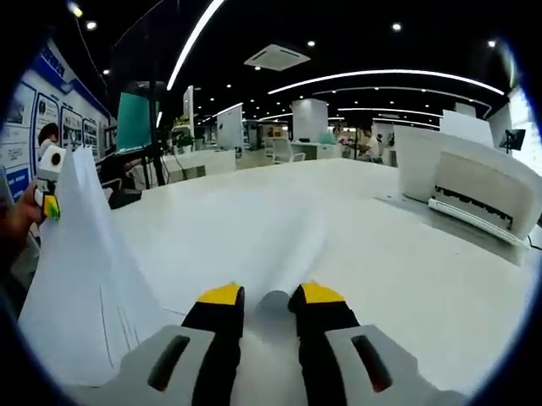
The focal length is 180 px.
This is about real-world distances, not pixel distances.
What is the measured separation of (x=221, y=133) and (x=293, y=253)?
291.4 centimetres

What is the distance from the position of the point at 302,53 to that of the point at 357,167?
9.814ft

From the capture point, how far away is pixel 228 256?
0.551 feet

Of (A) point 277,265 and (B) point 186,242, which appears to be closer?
(A) point 277,265

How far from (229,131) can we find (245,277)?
2.65 meters

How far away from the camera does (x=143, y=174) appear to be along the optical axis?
1418 millimetres

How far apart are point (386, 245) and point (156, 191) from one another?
0.51 meters

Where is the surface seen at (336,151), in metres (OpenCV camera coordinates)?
(1.341, -1.087, 3.316)

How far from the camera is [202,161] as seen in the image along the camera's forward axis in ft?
5.92

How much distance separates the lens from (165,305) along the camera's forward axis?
10.3cm

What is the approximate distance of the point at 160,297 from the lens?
0.361 ft

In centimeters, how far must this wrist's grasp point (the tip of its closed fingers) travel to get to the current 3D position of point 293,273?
1.6

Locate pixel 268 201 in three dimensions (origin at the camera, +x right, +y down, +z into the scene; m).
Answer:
(-0.004, -0.007, 0.313)

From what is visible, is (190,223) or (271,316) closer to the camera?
(271,316)

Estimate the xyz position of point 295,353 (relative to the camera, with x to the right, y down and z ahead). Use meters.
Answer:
(0.015, 0.084, 0.075)

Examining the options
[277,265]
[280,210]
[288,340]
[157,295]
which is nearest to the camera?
[288,340]

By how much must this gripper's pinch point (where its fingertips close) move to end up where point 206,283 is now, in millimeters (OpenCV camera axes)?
(-64, 10, 3)

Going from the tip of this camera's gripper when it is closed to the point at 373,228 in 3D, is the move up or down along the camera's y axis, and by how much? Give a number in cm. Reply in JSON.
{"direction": "up", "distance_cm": 2.5}

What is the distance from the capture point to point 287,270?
5.80 inches

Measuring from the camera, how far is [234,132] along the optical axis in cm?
236.2

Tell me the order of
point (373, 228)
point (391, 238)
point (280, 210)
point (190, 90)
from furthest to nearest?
point (190, 90) > point (280, 210) > point (373, 228) > point (391, 238)

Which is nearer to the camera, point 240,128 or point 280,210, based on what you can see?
point 280,210

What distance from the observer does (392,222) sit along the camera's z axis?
0.701ft

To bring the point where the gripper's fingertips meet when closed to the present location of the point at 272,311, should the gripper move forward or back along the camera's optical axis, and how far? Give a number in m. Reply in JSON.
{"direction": "back", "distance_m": 0.021}

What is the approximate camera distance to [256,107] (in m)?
4.95

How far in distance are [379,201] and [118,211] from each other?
53.8 centimetres

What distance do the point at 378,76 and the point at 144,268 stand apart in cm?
529.5
